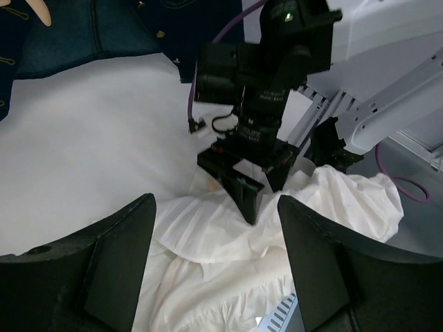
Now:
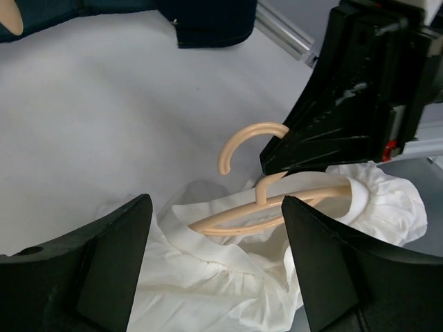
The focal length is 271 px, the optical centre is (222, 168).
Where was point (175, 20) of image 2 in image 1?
[177, 59]
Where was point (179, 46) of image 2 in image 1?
[181, 81]
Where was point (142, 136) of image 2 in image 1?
[148, 152]
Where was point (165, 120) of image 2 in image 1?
[168, 138]
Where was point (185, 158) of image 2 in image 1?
[188, 170]
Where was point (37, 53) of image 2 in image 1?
[62, 90]
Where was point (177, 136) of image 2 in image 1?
[180, 152]
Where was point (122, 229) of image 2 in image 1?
on the gripper
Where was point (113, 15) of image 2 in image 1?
[126, 61]
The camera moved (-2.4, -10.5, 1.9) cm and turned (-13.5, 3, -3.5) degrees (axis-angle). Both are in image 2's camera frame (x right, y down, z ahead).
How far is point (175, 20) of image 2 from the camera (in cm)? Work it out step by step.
Match in image 1: (177, 59)
Lens distortion: small
Without the rotation = (177, 59) rotated by (13.5, -3, 3.5) degrees = (165, -30)
Disparity in y = -30 - 20 = -50 px
Pixels from centre = -30 - 168 = -198 px
Depth = (focal length * move down - pixels from centre * move ahead) / disparity = (271 * (-10.5) - (-198) * 1.9) / (-50) = (-2845.5 - (-376.2)) / (-50) = -2469.3 / (-50) = 49.4 cm
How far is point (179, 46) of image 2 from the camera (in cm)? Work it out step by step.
Match in image 1: (181, 81)
Lens distortion: small
Without the rotation = (181, 81) rotated by (13.5, -3, 3.5) degrees = (169, -1)
Disparity in y = -1 - 46 = -47 px
Pixels from centre = -1 - 168 = -169 px
Depth = (focal length * move down - pixels from centre * move ahead) / disparity = (271 * (-10.5) - (-169) * 1.9) / (-47) = (-2845.5 - (-321.1)) / (-47) = -2524.4 / (-47) = 53.7 cm
